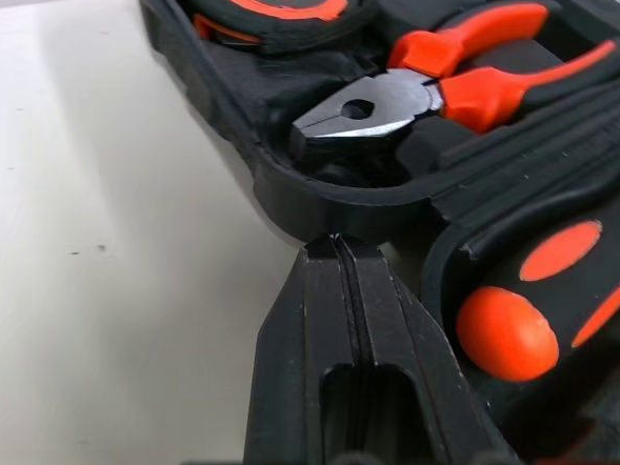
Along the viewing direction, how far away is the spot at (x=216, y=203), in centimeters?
11 cm

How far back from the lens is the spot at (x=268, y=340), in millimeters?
64 mm

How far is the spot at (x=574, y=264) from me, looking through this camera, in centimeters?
9 cm

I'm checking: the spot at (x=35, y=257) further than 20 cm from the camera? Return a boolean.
False

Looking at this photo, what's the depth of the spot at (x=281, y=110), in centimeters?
11 cm

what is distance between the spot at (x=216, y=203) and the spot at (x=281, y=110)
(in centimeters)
3 cm

